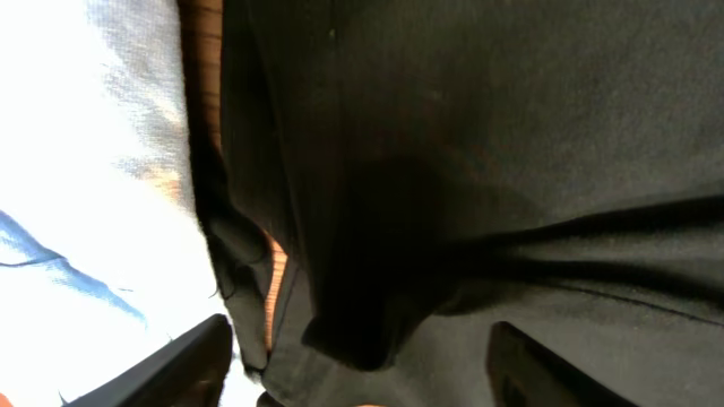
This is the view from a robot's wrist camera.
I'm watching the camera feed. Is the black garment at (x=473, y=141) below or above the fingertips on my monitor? above
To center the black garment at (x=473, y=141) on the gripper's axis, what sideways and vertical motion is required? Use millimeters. 34mm to the right; 40mm up
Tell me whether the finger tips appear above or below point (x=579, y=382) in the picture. above
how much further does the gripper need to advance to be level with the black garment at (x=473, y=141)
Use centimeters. 3.8cm
